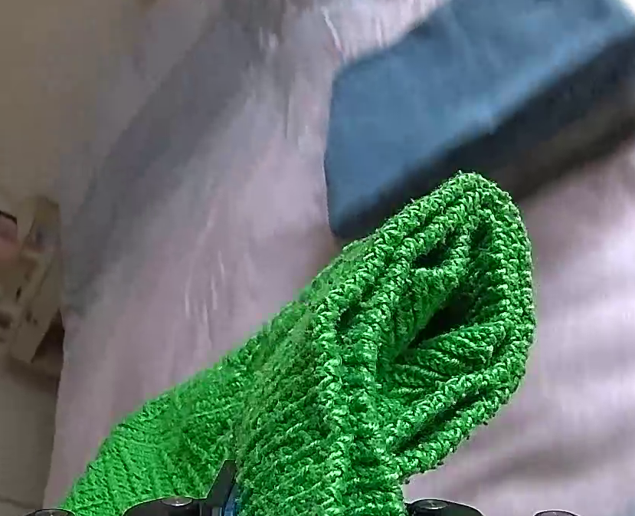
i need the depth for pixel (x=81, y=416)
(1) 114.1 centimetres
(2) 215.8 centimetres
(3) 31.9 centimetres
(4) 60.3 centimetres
(1)
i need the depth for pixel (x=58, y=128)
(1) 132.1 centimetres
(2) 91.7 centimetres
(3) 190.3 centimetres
(3)
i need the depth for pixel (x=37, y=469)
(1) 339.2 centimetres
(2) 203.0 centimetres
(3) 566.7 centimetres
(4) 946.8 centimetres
(2)
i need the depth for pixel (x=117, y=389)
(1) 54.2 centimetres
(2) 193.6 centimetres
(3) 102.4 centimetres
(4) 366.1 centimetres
(3)
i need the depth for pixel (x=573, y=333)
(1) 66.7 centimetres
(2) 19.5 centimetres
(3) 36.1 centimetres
(3)
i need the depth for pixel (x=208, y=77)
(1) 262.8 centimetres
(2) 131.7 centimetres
(2)
